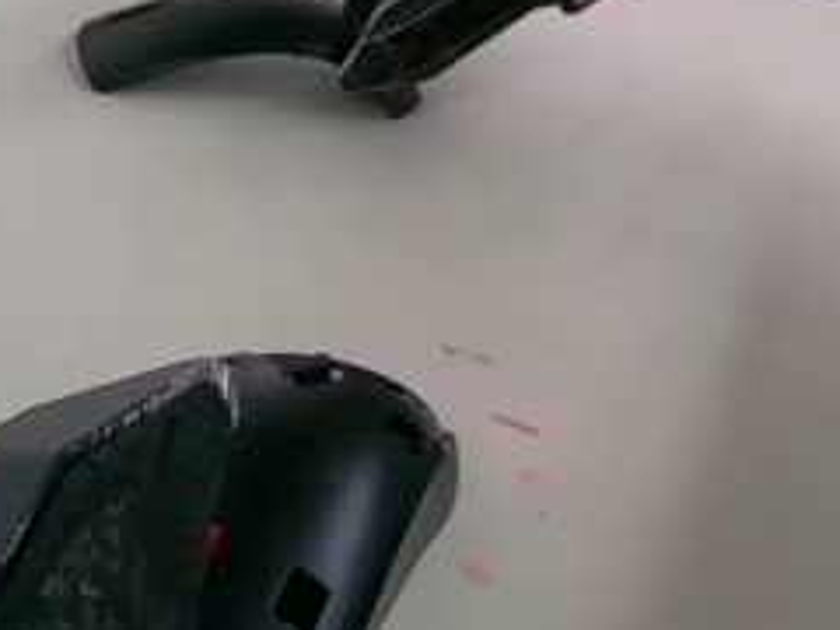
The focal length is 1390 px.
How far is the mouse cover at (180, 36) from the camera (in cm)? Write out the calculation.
True span ≈ 8.3 cm
Edges: (74, 52), (341, 13)
Apparent span = sqrt((341 - 74)^2 + (52 - 13)^2) = 270 px
Distance = focal length * true span / apparent span = 1390 * 8.3 / 270 = 42.7 cm
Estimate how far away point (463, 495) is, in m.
0.288
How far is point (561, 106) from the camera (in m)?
0.491
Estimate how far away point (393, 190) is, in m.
0.403
